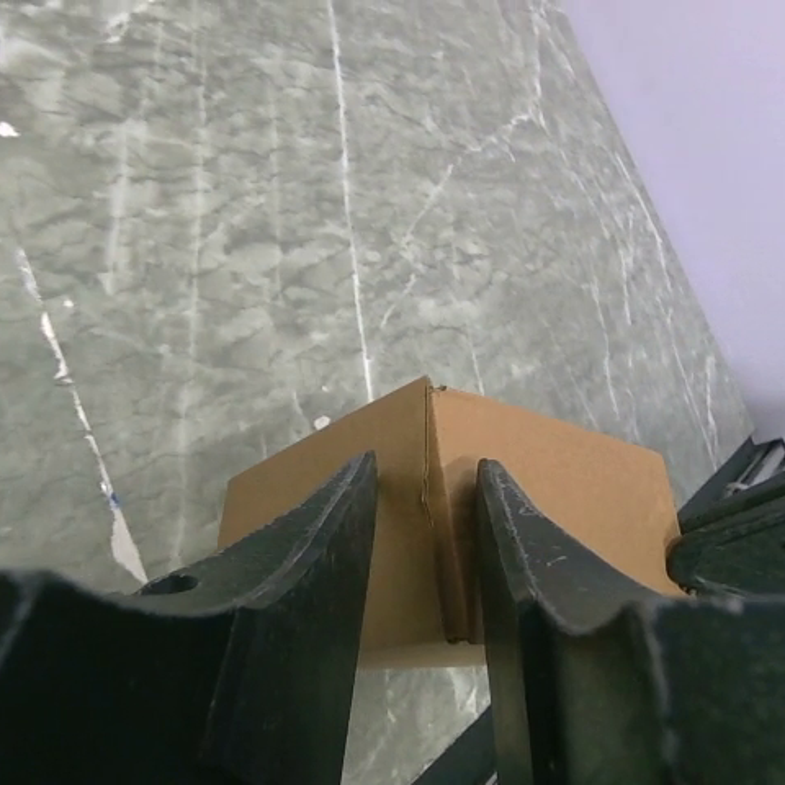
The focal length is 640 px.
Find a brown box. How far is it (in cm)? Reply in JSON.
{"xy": [601, 486], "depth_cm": 18.8}
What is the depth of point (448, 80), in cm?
43.2
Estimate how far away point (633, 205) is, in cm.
61.5
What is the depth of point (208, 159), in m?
0.259
